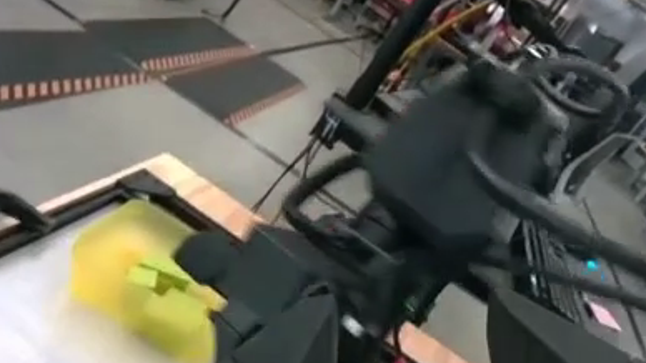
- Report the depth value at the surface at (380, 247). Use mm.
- Approximately 257 mm.
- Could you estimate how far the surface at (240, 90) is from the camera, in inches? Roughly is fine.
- The surface at (240, 90) sits about 134 in away.
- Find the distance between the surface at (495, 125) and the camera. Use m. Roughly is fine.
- Roughly 0.22 m.
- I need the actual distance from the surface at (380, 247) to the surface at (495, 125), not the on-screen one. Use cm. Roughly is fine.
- About 8 cm apart.
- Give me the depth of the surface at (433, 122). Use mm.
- Depth: 216 mm.
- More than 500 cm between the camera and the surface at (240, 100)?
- no
